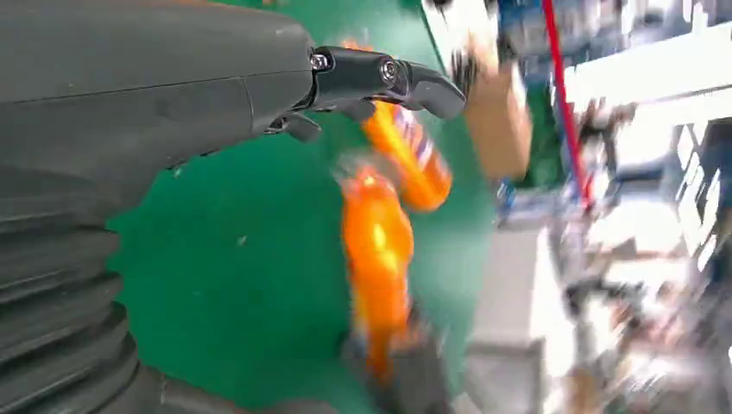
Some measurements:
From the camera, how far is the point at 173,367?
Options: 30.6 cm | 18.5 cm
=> 30.6 cm
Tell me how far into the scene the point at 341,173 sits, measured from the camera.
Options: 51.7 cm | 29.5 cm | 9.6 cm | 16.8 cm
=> 51.7 cm
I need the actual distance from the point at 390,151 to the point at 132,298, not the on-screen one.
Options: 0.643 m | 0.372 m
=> 0.372 m
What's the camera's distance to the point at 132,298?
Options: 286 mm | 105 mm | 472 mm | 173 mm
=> 286 mm
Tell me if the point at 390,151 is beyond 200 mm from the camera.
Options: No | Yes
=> Yes
